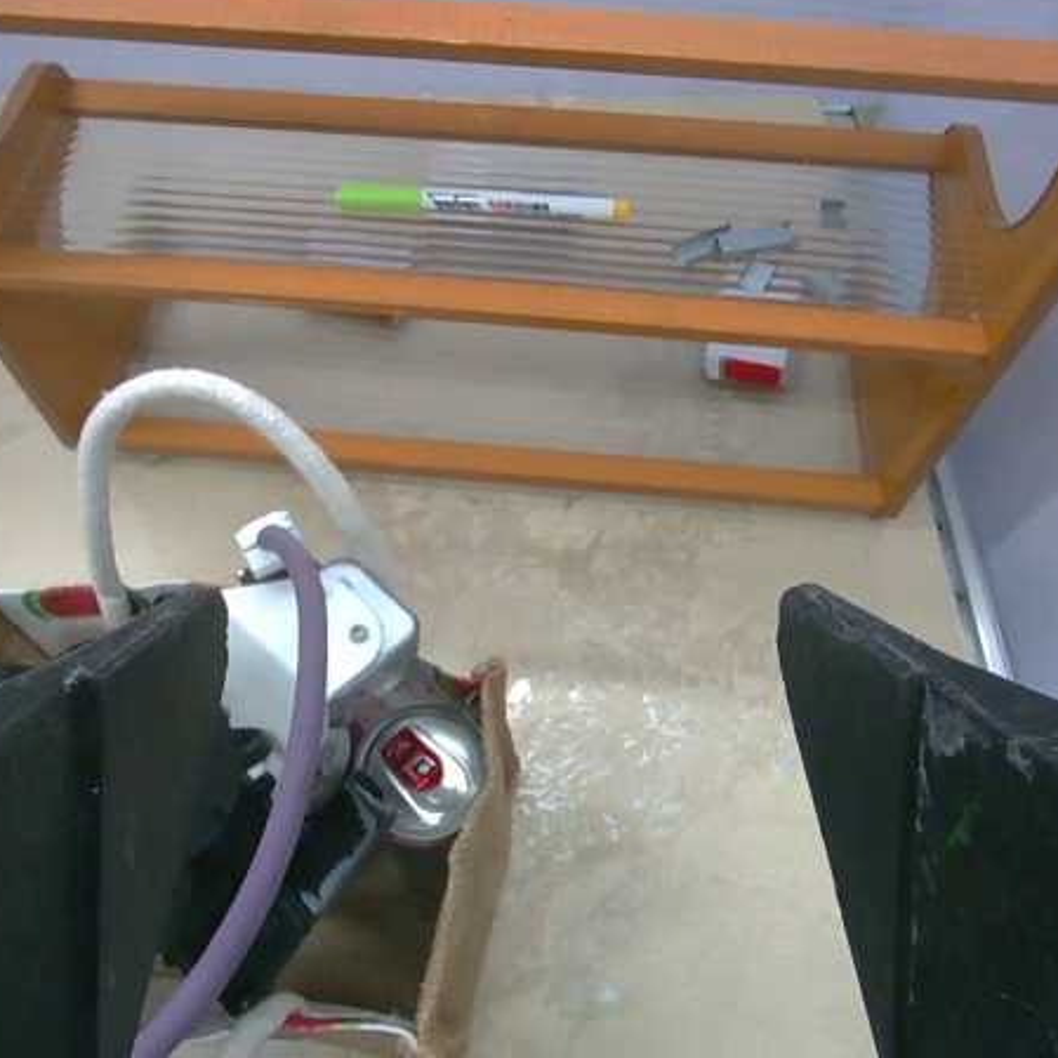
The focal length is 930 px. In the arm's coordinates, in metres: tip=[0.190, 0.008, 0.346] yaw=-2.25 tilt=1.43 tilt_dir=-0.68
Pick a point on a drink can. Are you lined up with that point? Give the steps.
Drink can: at (422, 752)
Where the gripper would land if lowered straight down: (507, 902)
Offset right in the image ~ -0.031 m
Offset up in the image ~ 0.034 m
Image right, in the arm's axes = (cos(yaw), sin(yaw)) = (cos(-2.25), sin(-2.25)) = (-0.628, -0.778)
Image up, in the arm's axes = (-sin(yaw), cos(yaw)) = (0.778, -0.628)
Move = offset right * image right + offset up * image up = -0.031 * (-0.628, -0.778) + 0.034 * (0.778, -0.628) = (0.046, 0.003) m
Target = tip + move = (0.190, 0.008) + (0.046, 0.003) = (0.236, 0.011) m
Distance to move = sqrt(0.046**2 + 0.003**2) = 0.046 m
Lined up (within 0.02 m)? 0.046 >= 0.02, so no
